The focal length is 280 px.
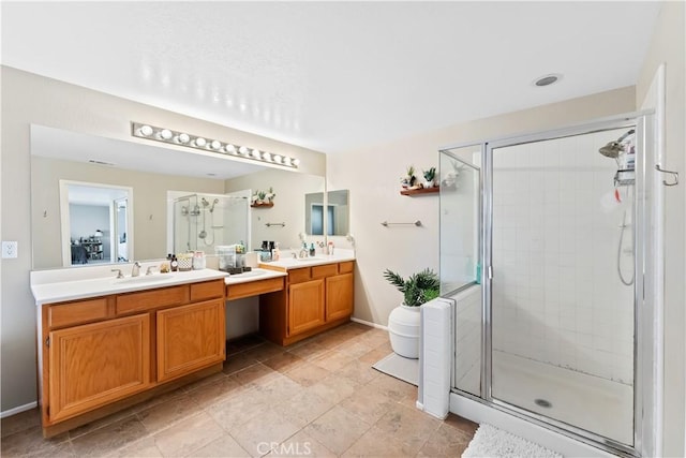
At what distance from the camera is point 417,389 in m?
2.22

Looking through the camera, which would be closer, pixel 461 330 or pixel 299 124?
pixel 461 330

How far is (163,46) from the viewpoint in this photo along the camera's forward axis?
161 centimetres

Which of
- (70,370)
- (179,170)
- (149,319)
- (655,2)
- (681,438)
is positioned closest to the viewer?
(681,438)

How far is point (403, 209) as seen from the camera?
328cm

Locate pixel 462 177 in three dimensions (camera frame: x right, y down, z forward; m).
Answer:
(0.98, -0.42, 2.33)

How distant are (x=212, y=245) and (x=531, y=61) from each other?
9.74ft

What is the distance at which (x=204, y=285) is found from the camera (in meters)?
2.29

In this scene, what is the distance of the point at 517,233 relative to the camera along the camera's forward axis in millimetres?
2684

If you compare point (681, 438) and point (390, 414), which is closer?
point (681, 438)

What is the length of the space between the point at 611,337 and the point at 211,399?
10.4 ft

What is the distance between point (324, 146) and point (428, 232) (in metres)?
1.70

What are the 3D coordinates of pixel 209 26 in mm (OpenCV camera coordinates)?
(-684, -1038, 1454)

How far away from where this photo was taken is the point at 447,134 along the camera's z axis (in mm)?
2949

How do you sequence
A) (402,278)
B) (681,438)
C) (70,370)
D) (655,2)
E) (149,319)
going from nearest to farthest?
(681,438) → (655,2) → (70,370) → (149,319) → (402,278)

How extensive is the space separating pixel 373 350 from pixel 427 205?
1.63 m

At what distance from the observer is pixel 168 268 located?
8.20ft

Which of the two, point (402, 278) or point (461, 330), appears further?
point (402, 278)

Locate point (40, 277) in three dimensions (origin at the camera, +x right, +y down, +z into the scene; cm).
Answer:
(-206, 33, 193)

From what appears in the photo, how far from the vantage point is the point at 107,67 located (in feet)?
5.96

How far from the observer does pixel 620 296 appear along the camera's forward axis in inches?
87.7

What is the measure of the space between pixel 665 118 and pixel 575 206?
122 centimetres

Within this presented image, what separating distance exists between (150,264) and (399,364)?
7.77 feet
